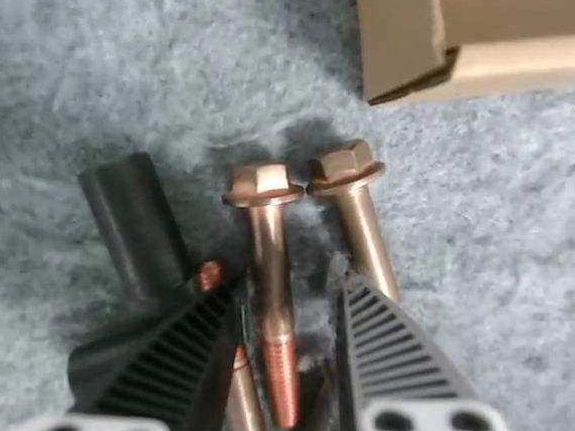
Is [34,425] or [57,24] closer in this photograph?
[34,425]

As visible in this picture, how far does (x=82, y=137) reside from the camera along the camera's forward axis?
4.60 inches

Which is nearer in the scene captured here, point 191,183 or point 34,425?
point 34,425

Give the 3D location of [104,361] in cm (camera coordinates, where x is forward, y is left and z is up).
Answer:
(11.4, 4.7, -3.7)

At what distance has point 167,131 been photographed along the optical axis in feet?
0.386

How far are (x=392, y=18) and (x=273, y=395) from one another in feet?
0.316

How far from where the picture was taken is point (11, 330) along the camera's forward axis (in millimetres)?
123

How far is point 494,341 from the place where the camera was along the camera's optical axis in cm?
13.0

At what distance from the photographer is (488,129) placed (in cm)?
12.1

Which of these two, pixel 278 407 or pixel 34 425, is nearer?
pixel 34 425

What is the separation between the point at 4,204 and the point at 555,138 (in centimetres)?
14.7

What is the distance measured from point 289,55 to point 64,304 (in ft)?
0.294

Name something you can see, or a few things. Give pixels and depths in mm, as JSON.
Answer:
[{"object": "bolt", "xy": [266, 279], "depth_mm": 116}]

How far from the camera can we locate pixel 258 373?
12.9 cm

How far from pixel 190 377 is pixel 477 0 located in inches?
4.42

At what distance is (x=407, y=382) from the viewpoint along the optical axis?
83 millimetres

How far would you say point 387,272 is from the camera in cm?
11.8

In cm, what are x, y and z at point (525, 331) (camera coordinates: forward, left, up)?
(13.0, -6.7, -3.2)
